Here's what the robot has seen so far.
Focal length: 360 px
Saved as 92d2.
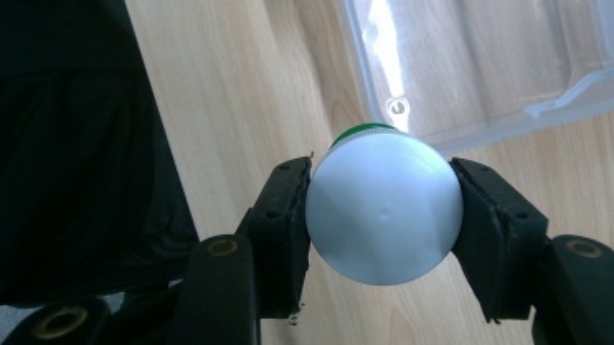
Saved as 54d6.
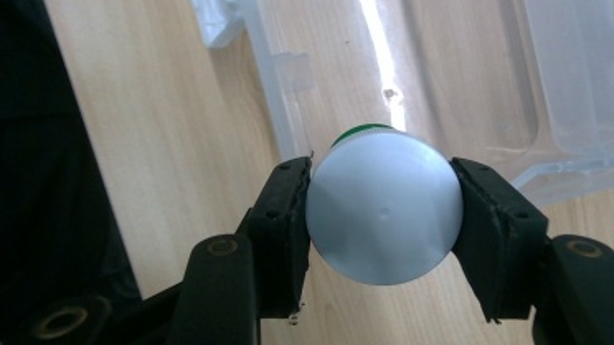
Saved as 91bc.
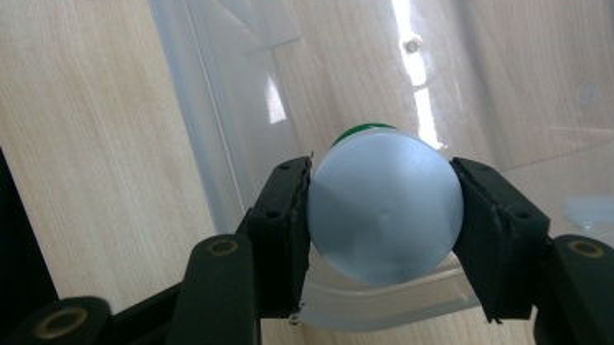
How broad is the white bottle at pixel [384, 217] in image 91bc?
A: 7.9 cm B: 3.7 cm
B
